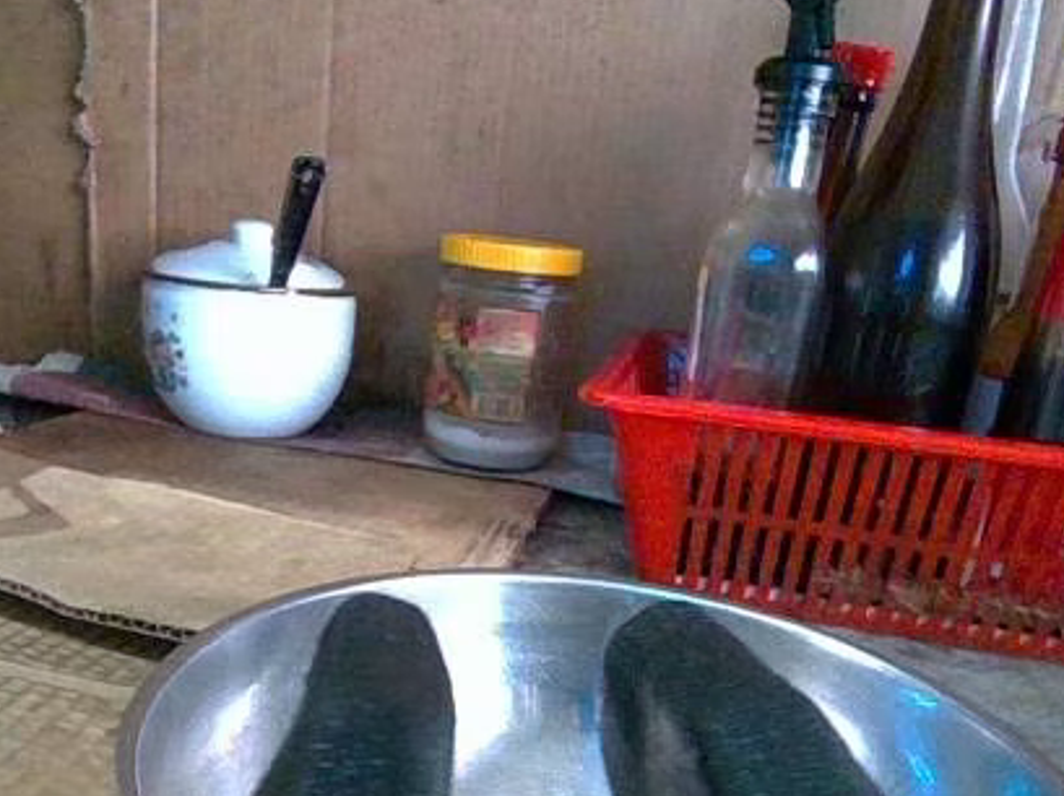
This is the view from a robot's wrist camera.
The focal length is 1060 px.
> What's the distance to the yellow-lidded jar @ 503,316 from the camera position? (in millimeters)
522 millimeters
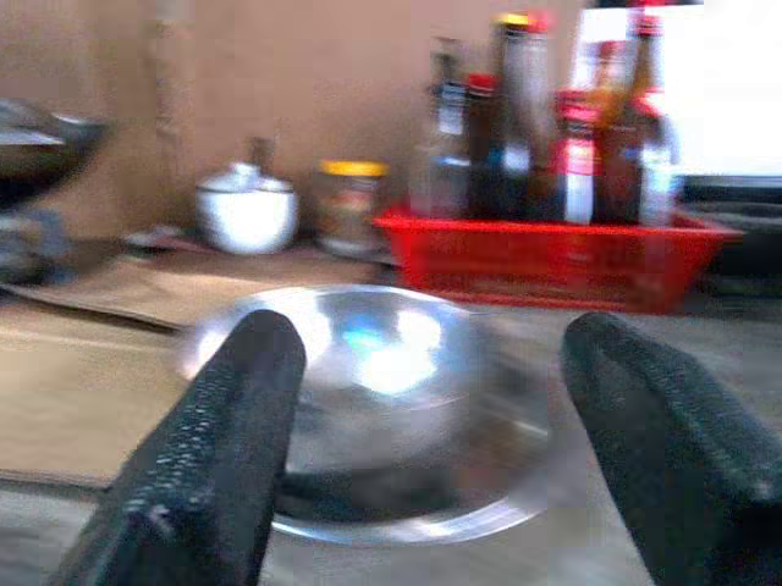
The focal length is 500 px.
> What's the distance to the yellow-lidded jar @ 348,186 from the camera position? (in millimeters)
591 millimeters
